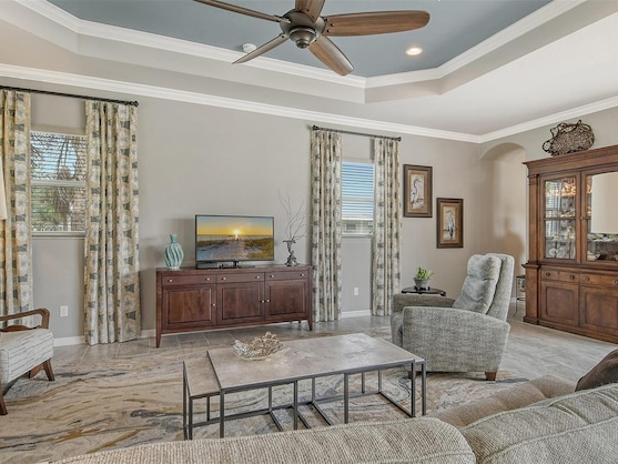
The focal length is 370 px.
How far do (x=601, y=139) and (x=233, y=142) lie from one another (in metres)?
4.68

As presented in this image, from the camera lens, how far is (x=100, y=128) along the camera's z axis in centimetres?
422

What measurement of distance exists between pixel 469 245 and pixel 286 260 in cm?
337

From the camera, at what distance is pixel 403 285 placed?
19.5 ft

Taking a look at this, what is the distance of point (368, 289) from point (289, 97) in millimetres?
2982

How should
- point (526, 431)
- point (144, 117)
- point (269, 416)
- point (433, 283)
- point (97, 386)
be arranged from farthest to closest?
point (433, 283) → point (144, 117) → point (97, 386) → point (269, 416) → point (526, 431)

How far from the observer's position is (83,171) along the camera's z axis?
4282 mm

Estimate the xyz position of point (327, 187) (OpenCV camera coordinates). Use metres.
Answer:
(0.27, -0.63, 5.27)

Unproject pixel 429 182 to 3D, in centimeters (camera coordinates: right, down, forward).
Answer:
(198, -81, 608)

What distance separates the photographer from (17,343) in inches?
107

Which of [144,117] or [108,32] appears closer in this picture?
[108,32]

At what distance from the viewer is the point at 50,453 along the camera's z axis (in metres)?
2.13

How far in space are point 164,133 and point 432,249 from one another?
435 cm

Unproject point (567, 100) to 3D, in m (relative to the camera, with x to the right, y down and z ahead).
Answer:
(3.20, -1.63, 4.57)

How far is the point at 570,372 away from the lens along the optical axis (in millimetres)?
3284

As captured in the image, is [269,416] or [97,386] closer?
[269,416]

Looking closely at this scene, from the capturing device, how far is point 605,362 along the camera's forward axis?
1442 mm

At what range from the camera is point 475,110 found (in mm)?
5045

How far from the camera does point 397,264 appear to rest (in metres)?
5.68

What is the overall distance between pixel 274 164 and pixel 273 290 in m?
1.71

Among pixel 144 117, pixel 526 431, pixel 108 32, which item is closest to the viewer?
pixel 526 431

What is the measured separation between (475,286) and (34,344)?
3.62 meters

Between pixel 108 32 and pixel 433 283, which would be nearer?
pixel 108 32
